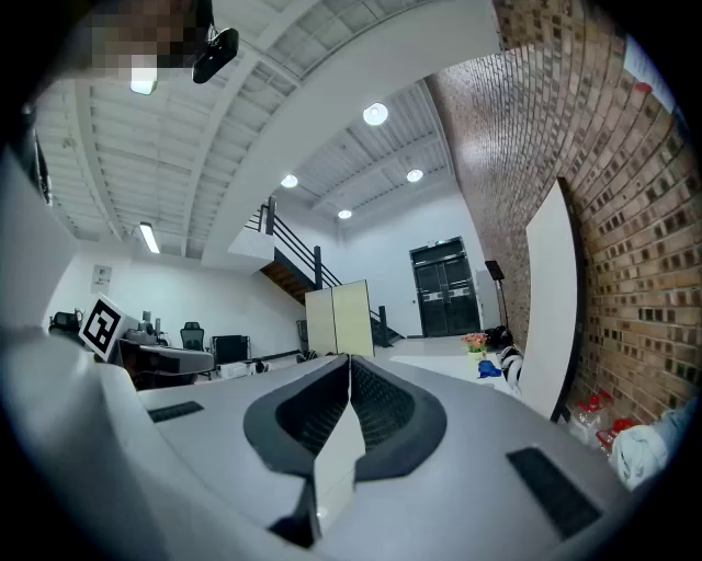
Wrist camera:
**Report the depth value at the point at 493,180. No need to be exact.**
approx. 1.8 m

**Next, the distance between the point at 394,320 and the point at 369,334. No need to be exact.**
approx. 3.3 m

**Range to the point at 394,320? No need to be exact.**
approx. 6.1 m

**Is the point at 392,277 nearer than 8 m to the camera or not?**
yes

